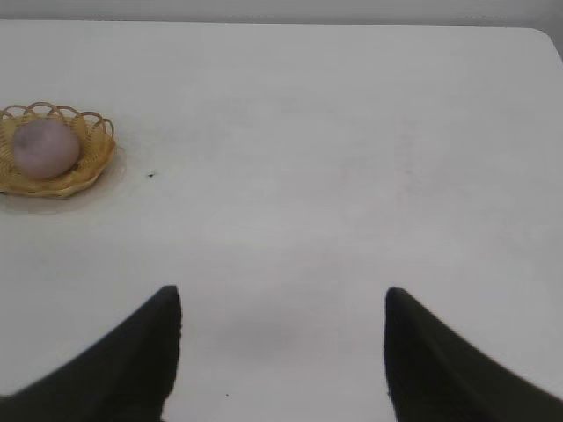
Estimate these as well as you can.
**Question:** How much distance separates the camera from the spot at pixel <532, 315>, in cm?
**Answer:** 33.6 cm

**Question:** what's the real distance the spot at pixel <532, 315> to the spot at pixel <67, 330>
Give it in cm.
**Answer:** 34.3 cm

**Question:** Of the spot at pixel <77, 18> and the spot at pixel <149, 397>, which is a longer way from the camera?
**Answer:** The spot at pixel <77, 18>

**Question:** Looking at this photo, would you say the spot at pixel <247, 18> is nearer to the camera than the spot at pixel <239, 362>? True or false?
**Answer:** False

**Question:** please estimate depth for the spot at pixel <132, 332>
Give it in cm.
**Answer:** 9.3 cm

